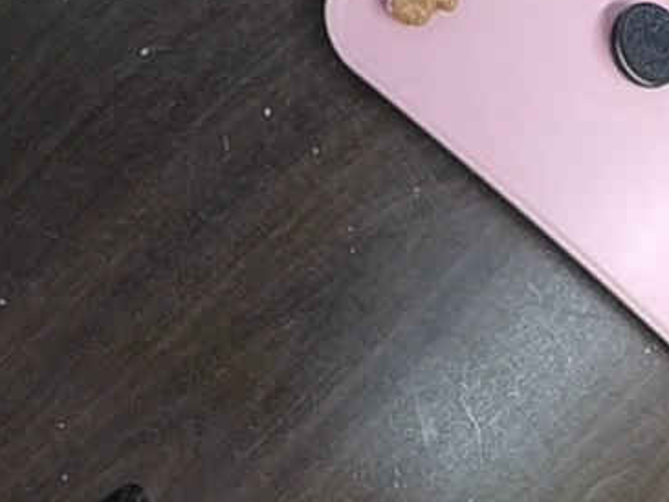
point 213,92 distance to camera: 10.4 inches.
depth to point 563,132: 11.1 inches.
distance from camera to point 486,99: 10.9 inches.
point 186,103 depth: 10.4 inches.
